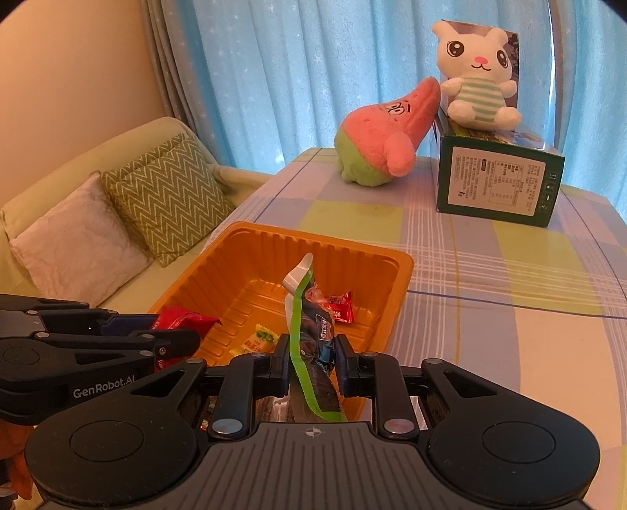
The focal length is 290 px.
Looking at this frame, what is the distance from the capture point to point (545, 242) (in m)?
0.345

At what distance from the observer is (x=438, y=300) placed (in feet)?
1.002

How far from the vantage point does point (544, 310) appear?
0.869 ft

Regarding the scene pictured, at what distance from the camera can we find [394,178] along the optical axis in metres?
0.522

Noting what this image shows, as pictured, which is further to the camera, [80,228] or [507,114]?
[80,228]

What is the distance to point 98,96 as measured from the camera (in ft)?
2.930

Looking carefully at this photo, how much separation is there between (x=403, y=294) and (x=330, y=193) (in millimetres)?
314

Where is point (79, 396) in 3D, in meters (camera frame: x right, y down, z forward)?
(-0.088, 0.047, 0.077)

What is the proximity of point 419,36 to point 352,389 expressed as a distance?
811 millimetres

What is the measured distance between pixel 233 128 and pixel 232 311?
107.7cm

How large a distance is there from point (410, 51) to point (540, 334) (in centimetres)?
72.5

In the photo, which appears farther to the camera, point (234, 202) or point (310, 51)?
point (234, 202)

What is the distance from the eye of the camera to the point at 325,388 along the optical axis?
0.111 metres

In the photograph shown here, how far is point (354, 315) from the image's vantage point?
0.305 m

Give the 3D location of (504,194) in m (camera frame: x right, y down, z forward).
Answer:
(0.290, -0.117, 0.366)

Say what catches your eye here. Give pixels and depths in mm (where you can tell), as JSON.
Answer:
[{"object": "yellow-green candy", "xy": [259, 339], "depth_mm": 281}, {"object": "small red candy", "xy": [341, 310]}, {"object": "orange tray", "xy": [396, 286], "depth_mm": 244}]

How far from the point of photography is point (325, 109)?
813mm
